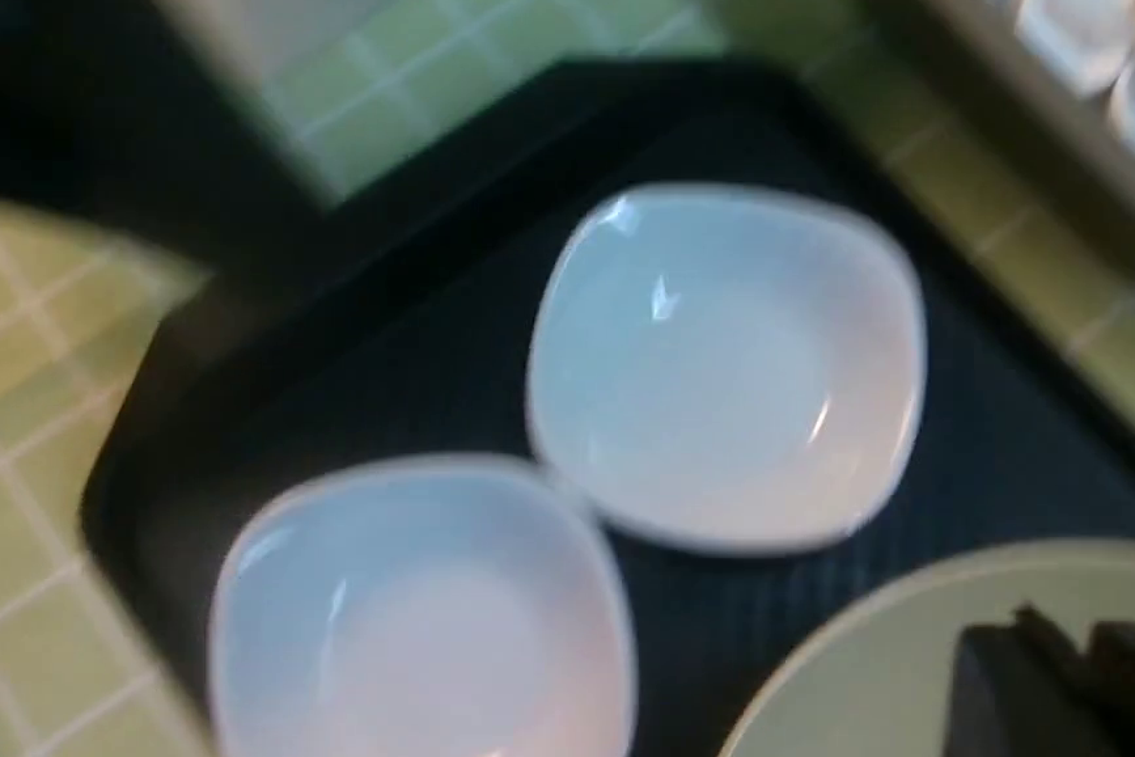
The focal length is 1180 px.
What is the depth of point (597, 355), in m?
0.415
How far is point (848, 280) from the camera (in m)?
0.408
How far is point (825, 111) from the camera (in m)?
0.442
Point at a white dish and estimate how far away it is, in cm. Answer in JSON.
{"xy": [728, 332], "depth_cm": 41.9}
